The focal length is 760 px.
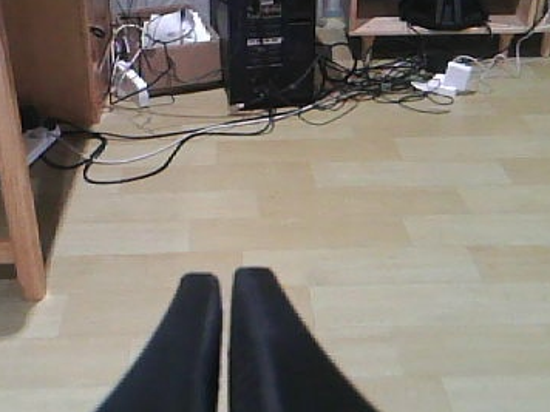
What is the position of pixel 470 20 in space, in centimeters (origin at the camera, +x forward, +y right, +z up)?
(249.3, 63.7, 60.7)

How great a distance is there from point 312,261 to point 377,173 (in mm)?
417

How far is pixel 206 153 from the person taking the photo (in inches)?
80.95

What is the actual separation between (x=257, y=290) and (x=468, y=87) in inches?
95.46

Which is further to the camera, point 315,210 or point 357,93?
point 357,93

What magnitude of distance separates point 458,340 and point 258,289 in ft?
4.63

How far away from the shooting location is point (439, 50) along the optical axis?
8.538 feet

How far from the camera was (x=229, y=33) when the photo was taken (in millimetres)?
2142

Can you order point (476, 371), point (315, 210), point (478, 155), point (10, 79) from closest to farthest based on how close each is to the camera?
point (10, 79)
point (476, 371)
point (315, 210)
point (478, 155)

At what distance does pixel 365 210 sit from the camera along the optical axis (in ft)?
5.98

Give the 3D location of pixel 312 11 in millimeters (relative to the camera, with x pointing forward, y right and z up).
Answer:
(2128, 109, 551)

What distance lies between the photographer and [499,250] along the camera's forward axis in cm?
169.5

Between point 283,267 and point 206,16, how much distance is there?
1.21 metres

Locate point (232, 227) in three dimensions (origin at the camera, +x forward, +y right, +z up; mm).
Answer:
(1761, -98, -50)

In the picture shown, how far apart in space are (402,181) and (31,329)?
0.96 metres

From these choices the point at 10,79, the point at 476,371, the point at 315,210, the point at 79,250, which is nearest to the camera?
the point at 10,79

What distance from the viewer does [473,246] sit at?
1.71 meters

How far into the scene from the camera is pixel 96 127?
2181mm

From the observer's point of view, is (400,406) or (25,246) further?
(25,246)

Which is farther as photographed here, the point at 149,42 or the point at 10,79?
the point at 149,42

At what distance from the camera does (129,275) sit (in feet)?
5.27

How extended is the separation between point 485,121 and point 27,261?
136.4 centimetres

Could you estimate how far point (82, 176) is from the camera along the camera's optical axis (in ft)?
6.39
